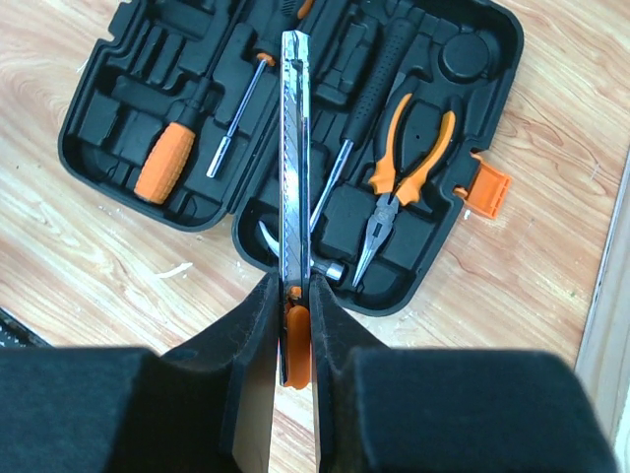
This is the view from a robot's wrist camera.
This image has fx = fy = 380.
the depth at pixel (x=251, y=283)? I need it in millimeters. 313 mm from the camera.
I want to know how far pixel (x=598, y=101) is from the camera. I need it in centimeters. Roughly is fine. That's 31 cm.
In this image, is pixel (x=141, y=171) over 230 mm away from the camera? yep
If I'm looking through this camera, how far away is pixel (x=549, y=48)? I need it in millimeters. Roughly 312 mm from the viewpoint.
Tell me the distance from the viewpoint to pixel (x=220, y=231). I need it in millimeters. Its depth is about 316 mm.
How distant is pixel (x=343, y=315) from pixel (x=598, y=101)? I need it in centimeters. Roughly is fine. roughly 33 cm
